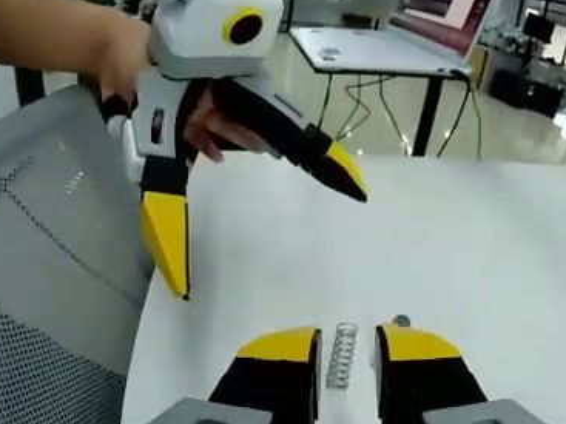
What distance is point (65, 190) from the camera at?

230 mm

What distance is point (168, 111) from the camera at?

169 mm

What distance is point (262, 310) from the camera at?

257 mm

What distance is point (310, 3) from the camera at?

4422 mm

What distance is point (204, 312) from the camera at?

254 mm

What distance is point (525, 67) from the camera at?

3402 mm

